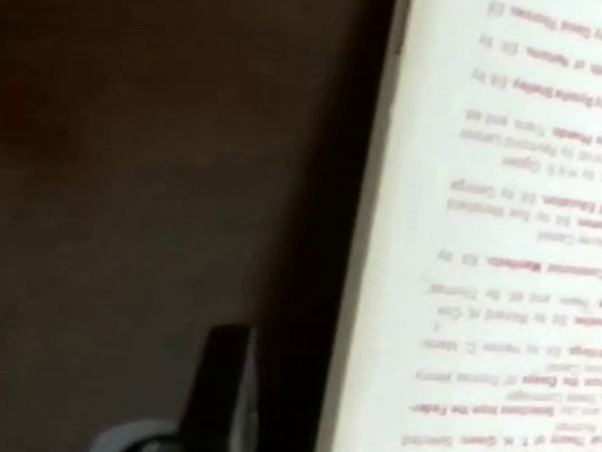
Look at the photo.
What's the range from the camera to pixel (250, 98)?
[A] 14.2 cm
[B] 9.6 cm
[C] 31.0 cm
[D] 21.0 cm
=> [D] 21.0 cm
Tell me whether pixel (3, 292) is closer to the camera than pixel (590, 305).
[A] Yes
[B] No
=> [A] Yes
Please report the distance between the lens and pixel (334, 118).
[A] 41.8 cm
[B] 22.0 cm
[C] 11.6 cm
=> [B] 22.0 cm
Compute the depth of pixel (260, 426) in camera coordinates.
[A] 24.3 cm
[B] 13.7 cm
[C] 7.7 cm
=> [A] 24.3 cm
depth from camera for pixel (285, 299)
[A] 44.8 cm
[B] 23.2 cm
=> [B] 23.2 cm
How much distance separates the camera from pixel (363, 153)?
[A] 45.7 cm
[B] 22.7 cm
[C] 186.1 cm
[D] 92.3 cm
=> [B] 22.7 cm
